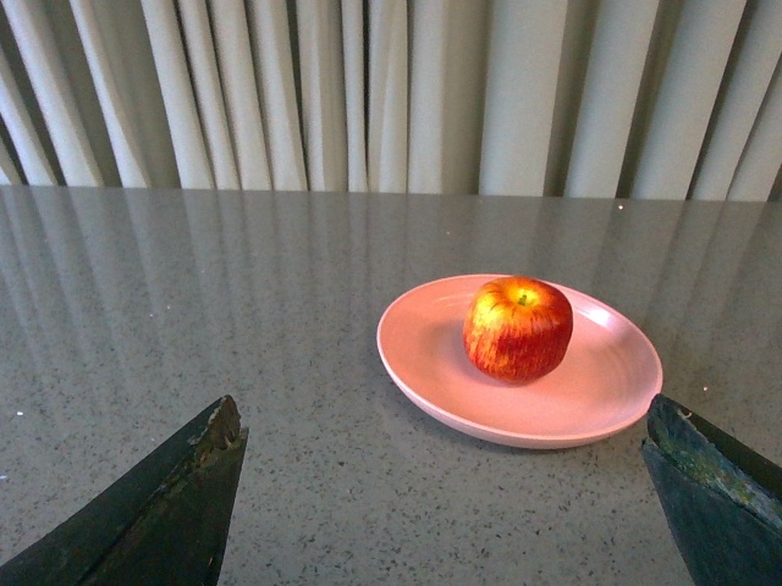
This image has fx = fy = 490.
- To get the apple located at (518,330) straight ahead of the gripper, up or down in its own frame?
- Down.
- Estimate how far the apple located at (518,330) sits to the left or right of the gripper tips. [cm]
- 7.1 centimeters right.
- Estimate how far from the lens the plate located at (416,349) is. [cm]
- 37.0 centimeters.
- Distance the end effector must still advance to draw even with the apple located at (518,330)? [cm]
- 17.6 centimeters.
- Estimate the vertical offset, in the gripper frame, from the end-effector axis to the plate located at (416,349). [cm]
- 14.8 centimeters down.
